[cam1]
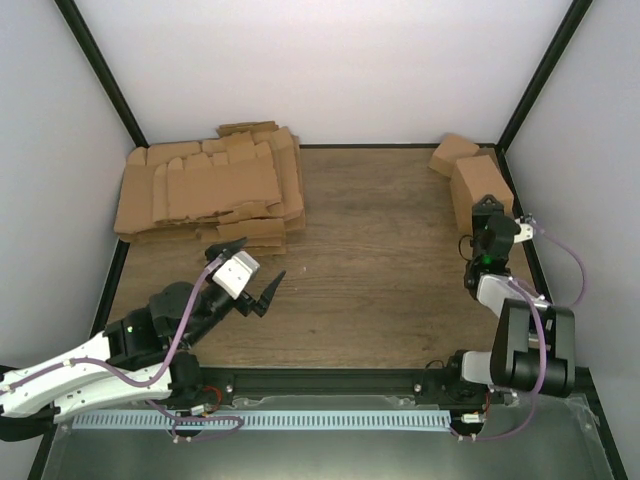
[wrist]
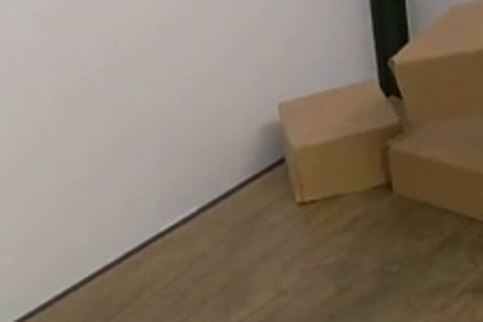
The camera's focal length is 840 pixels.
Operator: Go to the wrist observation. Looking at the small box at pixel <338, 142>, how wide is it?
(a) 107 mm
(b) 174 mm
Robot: (a) 107 mm
